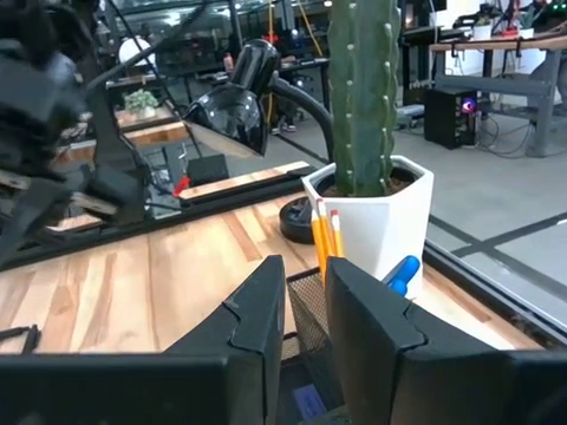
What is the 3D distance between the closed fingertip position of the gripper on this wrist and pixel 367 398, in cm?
3.9

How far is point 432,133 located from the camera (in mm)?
3598

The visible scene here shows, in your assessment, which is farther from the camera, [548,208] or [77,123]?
[548,208]

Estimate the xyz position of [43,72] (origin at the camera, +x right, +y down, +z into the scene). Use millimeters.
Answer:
(-162, -94, 253)

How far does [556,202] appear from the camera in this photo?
229.4 cm

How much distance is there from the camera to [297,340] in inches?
14.58

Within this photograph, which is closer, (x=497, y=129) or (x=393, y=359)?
(x=393, y=359)

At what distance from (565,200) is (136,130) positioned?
2435mm

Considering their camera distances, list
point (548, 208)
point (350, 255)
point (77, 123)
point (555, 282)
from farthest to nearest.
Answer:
point (548, 208), point (555, 282), point (350, 255), point (77, 123)

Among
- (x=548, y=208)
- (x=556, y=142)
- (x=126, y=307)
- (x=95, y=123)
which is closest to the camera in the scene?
(x=126, y=307)

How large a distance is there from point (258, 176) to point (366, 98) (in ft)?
1.657

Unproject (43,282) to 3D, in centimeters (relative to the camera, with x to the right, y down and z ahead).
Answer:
(-37.6, 11.0, 59.0)

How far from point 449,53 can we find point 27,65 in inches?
157.94

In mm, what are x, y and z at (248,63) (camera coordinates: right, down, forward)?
(-48, -204, 522)

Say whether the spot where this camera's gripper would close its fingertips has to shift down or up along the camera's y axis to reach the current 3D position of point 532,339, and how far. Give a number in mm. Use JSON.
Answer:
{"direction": "down", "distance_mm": 102}

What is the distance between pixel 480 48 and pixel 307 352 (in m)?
3.390

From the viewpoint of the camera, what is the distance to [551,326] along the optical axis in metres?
0.360

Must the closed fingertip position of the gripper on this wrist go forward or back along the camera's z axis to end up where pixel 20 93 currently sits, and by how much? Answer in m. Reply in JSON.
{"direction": "forward", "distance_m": 0.132}

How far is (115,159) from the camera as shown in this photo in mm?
622

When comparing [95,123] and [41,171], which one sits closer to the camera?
[41,171]

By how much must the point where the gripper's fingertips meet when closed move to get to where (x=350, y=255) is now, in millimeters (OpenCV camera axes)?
(64, 29, 310)

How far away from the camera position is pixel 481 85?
326.8 centimetres

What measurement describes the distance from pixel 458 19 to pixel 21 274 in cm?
402.7

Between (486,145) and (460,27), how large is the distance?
1137mm

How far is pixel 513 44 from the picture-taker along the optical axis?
8.945 feet

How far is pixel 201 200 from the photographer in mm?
769

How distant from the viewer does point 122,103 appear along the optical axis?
207.4 cm
